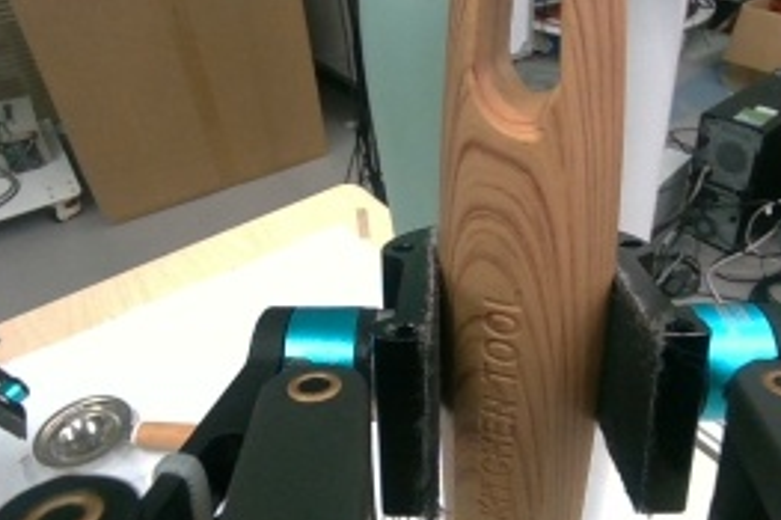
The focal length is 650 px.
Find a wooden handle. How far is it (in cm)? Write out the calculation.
Position in the image: (530, 158)
Edges: (439, 255), (612, 260)
Size in pixels = √((612 − 439)² + (260 − 255)²) = 173 px
Real size ≈ 2.4 cm
Distance from the camera = focal length × real size ÷ size in pixels = 650 × 2.4 ÷ 173 = 9.0 cm
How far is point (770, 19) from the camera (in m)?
2.314
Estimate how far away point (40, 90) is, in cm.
227.6
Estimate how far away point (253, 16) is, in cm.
185.2
